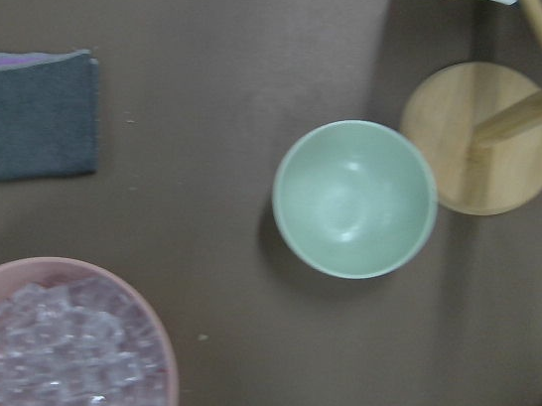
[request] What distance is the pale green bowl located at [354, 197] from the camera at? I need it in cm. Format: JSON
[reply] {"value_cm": 43.3}
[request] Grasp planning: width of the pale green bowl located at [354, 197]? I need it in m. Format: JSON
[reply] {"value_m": 0.137}
